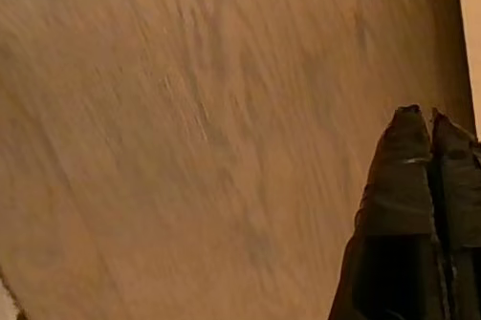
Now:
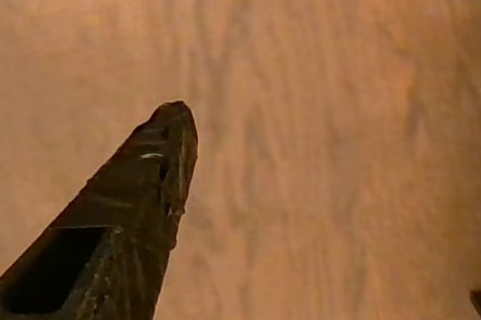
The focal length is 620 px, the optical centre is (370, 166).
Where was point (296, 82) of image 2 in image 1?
[271, 20]
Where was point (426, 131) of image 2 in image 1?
[372, 41]
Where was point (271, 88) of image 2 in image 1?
[253, 27]
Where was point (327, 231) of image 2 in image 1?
[314, 132]
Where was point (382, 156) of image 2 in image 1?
[344, 65]
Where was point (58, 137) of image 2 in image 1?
[104, 93]
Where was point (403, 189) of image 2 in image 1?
[364, 89]
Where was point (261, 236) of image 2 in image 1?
[266, 145]
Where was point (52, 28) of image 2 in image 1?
[86, 10]
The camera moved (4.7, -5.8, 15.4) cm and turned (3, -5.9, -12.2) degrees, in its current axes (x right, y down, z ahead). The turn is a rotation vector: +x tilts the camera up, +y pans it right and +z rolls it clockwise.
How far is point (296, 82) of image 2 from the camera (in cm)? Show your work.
Match in image 1: (271, 20)
Lens distortion: small
Without the rotation = (271, 20) rotated by (-3, 5.9, 12.2) degrees = (365, 44)
Shift in x = 365 - 296 = 69 px
Pixels from centre = 365 - 370 = -5 px
Depth = (focal length * move right - pixels from centre * move ahead) / shift = (620 * 4.7 - (-5) * 15.4) / 69 = (2914 - (-77)) / 69 = 2991 / 69 = 43.3 cm
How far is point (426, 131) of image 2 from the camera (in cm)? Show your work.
Match in image 1: (372, 41)
Lens distortion: small
Without the rotation = (372, 41) rotated by (-3, 5.9, 12.2) degrees = (458, 83)
Shift in y = 83 - 131 = -48 px
Pixels from centre = 83 - 166 = -83 px
Depth = (focal length * move down - pixels from centre * move ahead) / shift = (620 * (-5.8) - (-83) * 15.4) / (-48) = (-3596 - (-1278.2)) / (-48) = -2317.8 / (-48) = 48.3 cm
